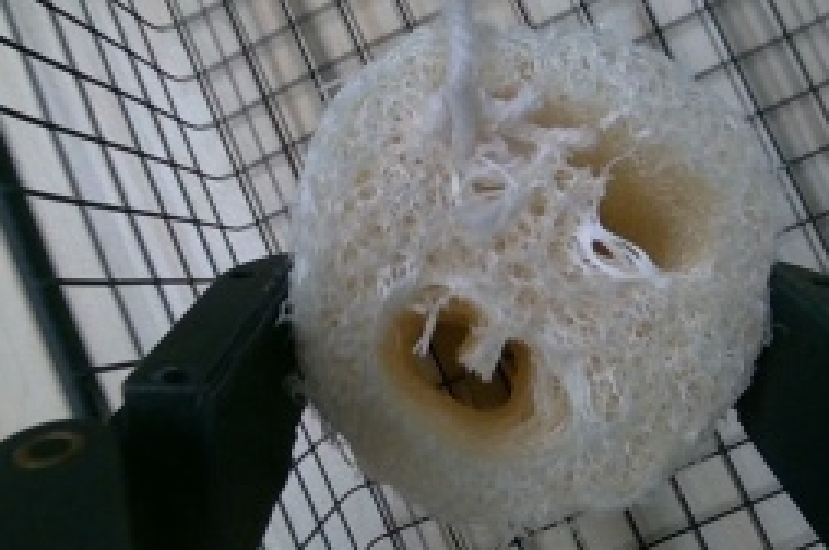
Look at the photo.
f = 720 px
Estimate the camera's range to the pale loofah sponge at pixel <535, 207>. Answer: Depth: 69 mm.
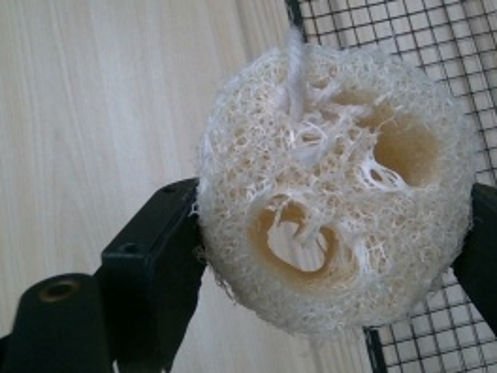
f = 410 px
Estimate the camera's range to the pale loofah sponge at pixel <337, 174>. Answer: Depth: 70 mm.
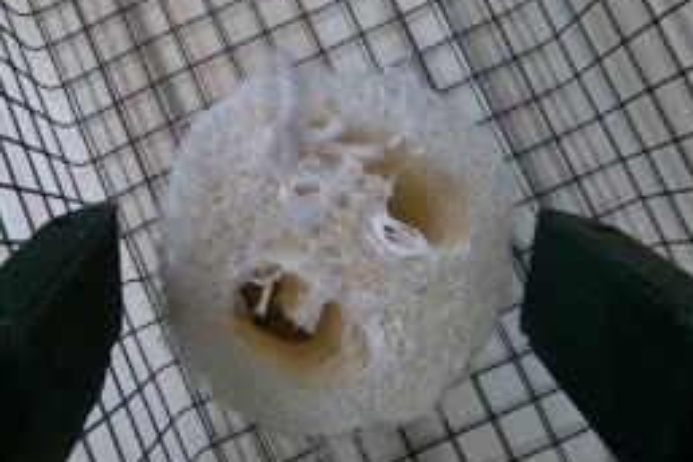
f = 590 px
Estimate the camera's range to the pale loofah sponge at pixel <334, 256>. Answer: Depth: 94 mm.
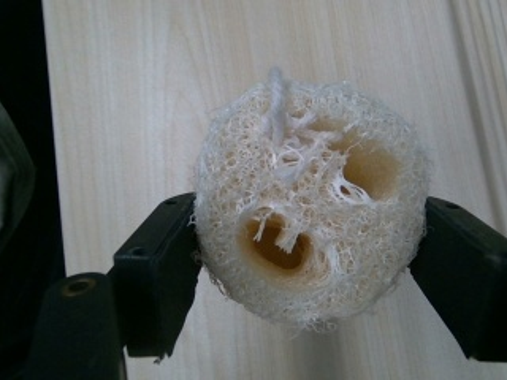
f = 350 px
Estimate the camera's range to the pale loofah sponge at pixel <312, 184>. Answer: Depth: 69 mm.
